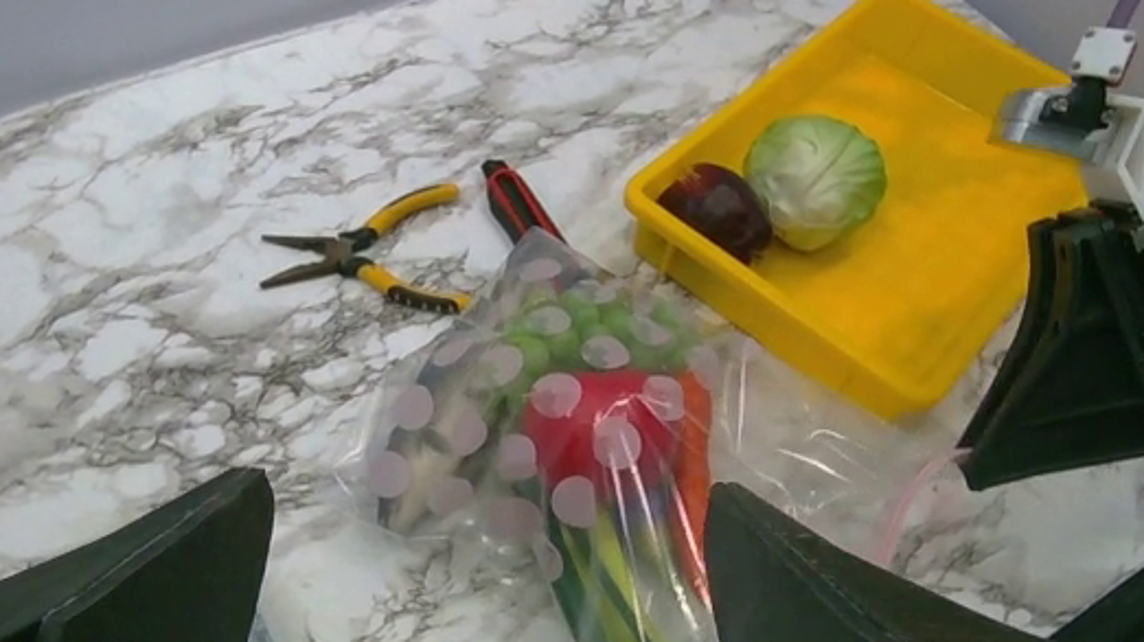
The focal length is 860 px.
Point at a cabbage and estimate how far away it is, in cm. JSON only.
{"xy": [814, 167], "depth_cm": 58.9}
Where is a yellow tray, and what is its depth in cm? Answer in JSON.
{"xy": [884, 314], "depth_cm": 62.5}
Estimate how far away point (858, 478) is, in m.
0.56
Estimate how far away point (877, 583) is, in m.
0.10
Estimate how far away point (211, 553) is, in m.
0.12
